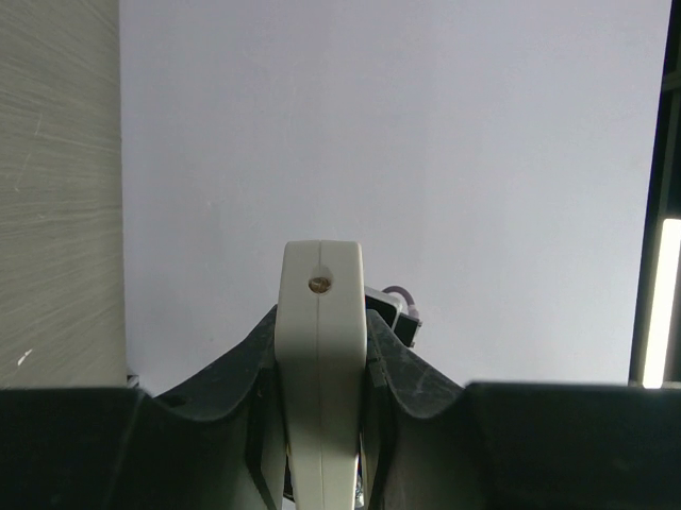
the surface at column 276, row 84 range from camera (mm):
739
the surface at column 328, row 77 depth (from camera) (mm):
747
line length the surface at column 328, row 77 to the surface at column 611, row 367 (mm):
750
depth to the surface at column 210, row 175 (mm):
745
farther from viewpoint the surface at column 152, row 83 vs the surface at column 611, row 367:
surface at column 611, row 367
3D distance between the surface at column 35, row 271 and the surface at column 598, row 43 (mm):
910
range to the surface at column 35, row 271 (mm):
470
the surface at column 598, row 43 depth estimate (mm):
791
